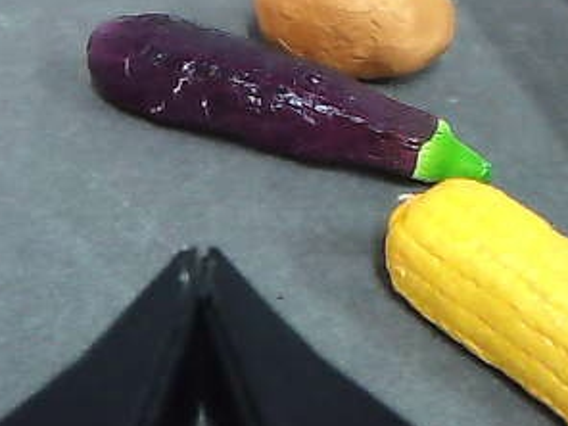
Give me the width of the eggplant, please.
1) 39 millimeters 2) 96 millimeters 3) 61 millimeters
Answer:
1) 39 millimeters
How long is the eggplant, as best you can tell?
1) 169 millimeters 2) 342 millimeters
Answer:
1) 169 millimeters
